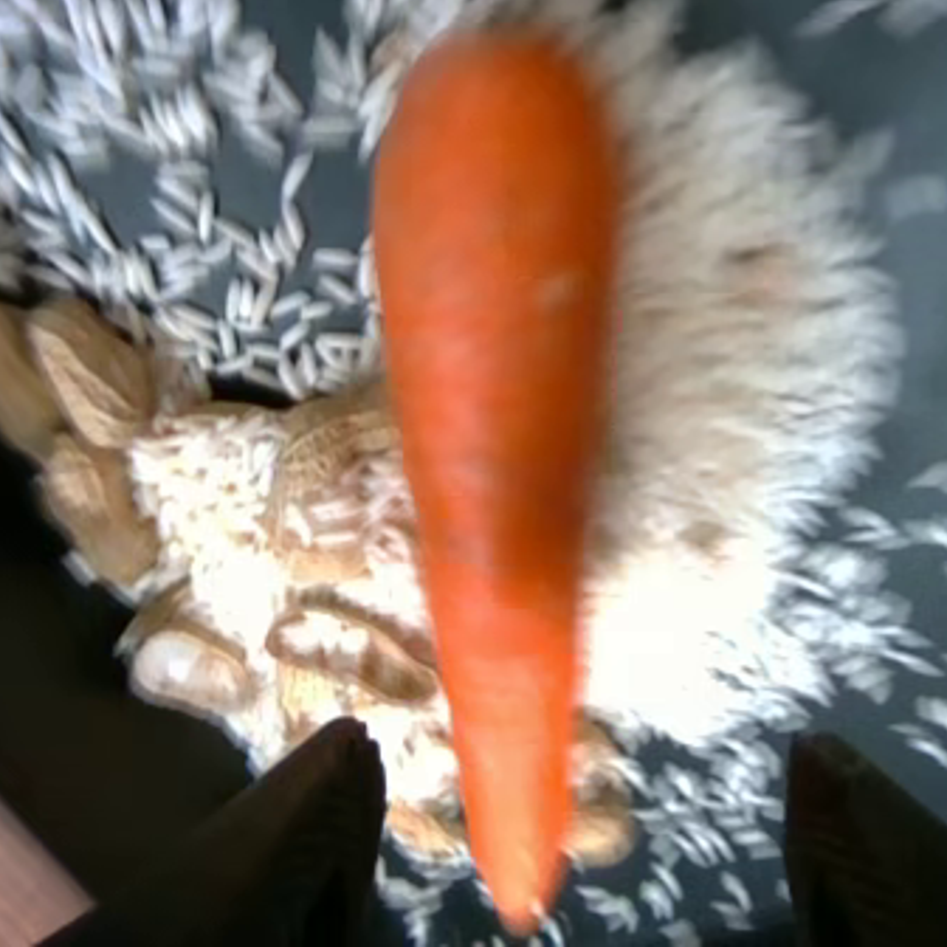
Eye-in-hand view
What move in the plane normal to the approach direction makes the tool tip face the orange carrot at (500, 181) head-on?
left 9 mm, then up 54 mm
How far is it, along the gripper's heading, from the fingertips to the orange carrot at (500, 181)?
33 mm
